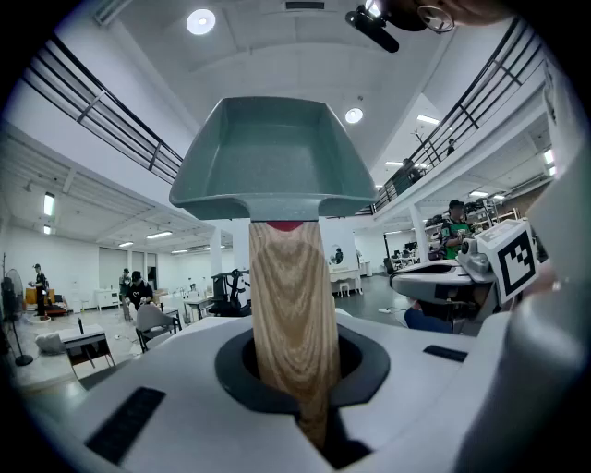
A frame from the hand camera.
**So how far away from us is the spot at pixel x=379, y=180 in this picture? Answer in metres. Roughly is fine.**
~7.2 metres

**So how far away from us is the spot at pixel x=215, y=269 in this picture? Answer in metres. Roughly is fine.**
~3.4 metres

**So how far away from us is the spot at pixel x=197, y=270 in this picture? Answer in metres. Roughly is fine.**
~6.3 metres

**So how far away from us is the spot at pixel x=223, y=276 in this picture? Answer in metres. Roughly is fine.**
~2.9 metres

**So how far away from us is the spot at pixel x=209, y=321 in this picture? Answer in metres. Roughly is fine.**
~1.0 metres

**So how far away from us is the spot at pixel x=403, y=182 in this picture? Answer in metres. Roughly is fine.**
~3.6 metres

